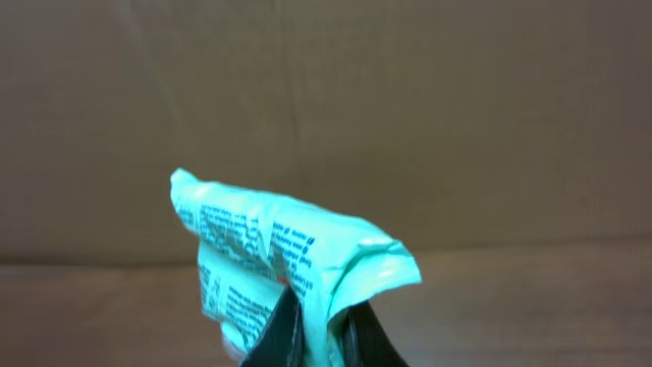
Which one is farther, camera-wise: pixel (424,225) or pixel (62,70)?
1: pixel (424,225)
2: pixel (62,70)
1
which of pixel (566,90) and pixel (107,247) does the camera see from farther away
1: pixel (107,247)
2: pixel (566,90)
1
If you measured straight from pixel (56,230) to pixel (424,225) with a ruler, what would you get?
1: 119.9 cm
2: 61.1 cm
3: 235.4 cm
2
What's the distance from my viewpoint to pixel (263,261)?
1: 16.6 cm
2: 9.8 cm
2
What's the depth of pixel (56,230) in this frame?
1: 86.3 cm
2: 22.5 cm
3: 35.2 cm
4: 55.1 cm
4
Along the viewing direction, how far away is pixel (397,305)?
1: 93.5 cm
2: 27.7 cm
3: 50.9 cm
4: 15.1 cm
3
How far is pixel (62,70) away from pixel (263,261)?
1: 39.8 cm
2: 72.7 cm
1
